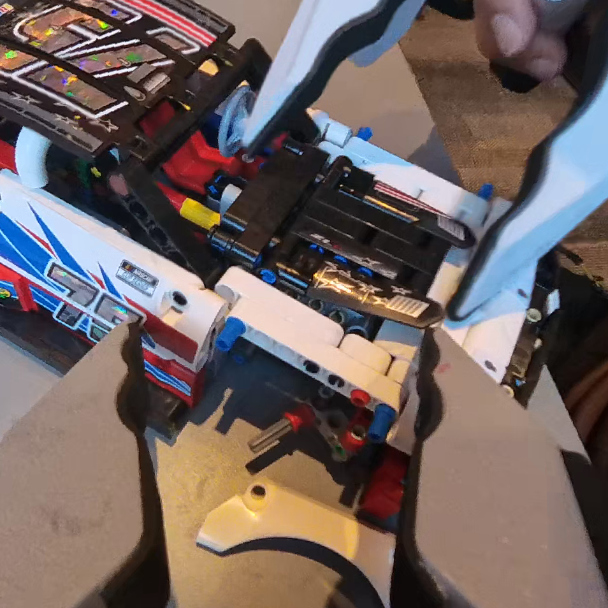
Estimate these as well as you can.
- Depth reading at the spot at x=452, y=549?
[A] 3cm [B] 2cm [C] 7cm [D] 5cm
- [C]
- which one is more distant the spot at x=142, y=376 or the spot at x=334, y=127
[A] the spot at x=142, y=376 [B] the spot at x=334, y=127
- [B]
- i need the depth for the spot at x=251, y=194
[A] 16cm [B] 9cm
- [A]
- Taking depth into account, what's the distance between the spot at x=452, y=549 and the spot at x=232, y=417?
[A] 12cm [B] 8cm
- [A]
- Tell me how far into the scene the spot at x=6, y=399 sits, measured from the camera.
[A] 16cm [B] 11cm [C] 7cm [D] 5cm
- [A]
